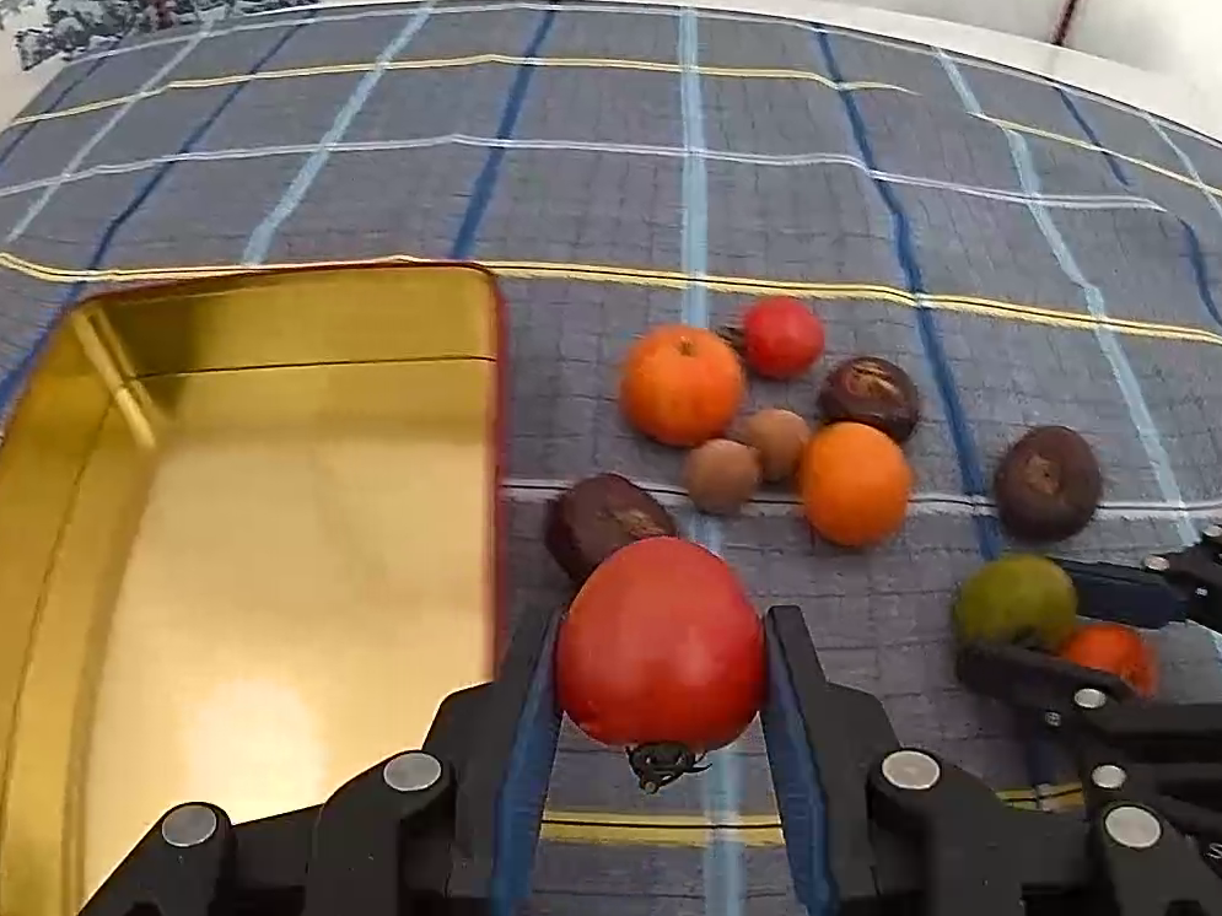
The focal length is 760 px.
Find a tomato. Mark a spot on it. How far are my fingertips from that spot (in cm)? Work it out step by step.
Where the fingertips would meet: at (662, 633), depth ≈ 13.1 cm
Tomato: at (657, 644), depth ≈ 9.9 cm
Forward = object depth − fingertip depth = 9.9 − 13.1 = -3.2 cm
Right of the fingertips ≈ -0.1 cm
Down from the fingertips ≈ -0.7 cm
Distance = √(forward² + right² + down²) = √((-3.2)² + (-0.1)² + (-0.7)²) = 3.3 cm
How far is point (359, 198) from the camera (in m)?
0.35
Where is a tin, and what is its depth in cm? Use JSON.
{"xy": [52, 483], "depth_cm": 21.2}
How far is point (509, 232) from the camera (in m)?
0.33
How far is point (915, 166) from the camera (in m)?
0.41
